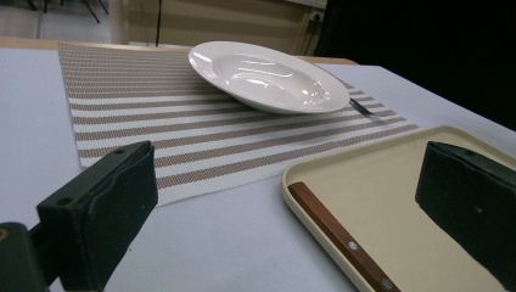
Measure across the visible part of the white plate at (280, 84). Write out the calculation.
Physical size ≈ 20.1 cm
Edge pixels: (188, 53), (344, 105)
Apparent size = sqrt((344 - 188)^2 + (105 - 53)^2) = 164 px
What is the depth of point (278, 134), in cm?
28.9
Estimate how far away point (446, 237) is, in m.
0.219
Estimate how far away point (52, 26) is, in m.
2.193
